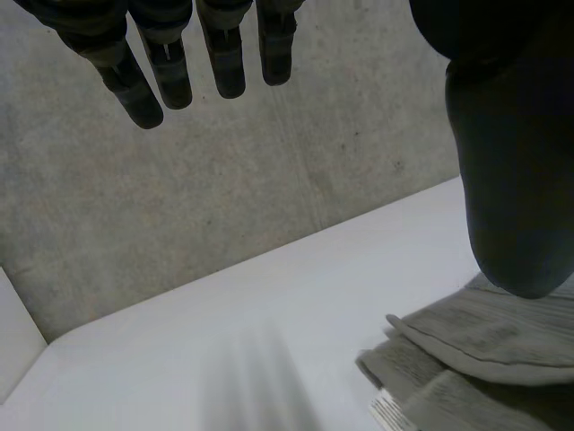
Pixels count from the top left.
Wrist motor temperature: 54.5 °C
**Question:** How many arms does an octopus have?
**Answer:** An octopus has eight arms.

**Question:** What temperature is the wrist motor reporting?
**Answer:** 54.5 °C

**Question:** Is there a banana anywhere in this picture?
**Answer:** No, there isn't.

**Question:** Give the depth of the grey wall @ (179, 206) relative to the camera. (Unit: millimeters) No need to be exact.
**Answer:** 678 millimetres

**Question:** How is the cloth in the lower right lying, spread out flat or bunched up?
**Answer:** It is bunched up in loose folds.

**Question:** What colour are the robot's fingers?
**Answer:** Black

